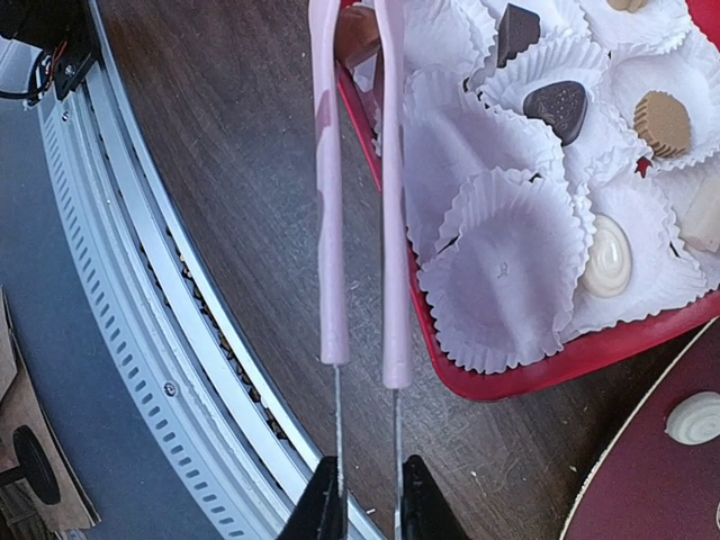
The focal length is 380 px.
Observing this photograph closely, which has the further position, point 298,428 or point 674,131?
point 298,428

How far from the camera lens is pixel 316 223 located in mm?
200

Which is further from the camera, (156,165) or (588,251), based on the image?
(156,165)

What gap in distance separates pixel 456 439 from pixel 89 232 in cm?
31.0

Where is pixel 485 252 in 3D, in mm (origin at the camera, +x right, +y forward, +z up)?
(55, 170, 7)

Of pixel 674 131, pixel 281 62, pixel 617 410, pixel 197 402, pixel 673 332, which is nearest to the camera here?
pixel 673 332

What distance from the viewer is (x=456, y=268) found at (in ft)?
0.57

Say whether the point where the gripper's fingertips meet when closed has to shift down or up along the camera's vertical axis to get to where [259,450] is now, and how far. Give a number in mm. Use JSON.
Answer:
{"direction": "down", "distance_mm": 63}

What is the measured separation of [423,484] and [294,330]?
0.14 meters

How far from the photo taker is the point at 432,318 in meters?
0.15

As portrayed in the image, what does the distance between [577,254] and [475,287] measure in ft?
0.17

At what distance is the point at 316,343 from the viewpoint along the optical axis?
7.98 inches

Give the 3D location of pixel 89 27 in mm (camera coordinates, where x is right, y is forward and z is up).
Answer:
(-271, 254, 235)

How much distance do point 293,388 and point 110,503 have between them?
28.6cm

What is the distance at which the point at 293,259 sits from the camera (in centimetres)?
20.5

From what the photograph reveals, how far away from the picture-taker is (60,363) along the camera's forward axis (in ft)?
0.93

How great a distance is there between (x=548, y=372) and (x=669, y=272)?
0.256ft

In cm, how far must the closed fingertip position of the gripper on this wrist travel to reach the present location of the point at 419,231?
9.9

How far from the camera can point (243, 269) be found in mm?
215

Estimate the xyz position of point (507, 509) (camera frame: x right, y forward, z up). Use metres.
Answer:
(0.080, 0.174, -0.136)

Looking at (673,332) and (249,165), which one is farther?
(249,165)

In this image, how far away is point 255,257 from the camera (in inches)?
8.34

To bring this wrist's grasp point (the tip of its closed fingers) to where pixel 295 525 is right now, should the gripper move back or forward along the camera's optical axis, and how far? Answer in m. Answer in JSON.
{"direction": "back", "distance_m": 0.032}

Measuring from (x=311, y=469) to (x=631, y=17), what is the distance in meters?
0.32

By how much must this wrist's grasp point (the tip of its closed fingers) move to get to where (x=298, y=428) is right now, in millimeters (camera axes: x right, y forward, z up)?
(-41, 117, -40)

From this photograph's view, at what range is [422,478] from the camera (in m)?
0.08

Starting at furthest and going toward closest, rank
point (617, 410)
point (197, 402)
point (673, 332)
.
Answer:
point (197, 402)
point (617, 410)
point (673, 332)
